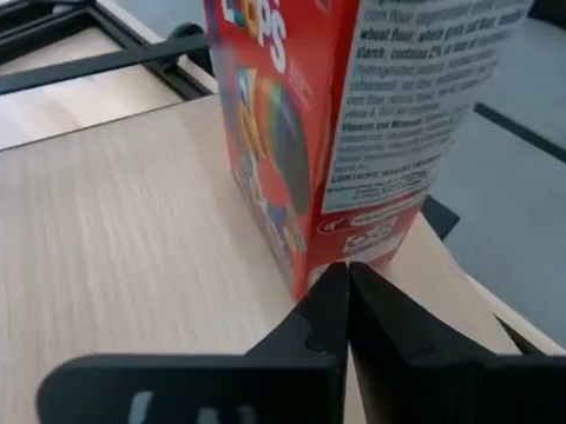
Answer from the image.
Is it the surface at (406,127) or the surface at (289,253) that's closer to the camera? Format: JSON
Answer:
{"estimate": "surface at (406,127)"}
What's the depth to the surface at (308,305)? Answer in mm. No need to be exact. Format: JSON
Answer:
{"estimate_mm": 75}
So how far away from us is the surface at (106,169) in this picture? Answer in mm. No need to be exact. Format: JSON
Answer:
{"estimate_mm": 174}
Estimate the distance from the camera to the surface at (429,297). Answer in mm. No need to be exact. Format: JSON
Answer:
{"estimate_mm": 137}
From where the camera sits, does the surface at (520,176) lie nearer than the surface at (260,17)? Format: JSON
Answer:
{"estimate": false}
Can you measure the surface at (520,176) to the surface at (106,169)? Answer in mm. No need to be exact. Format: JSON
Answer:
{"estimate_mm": 1527}
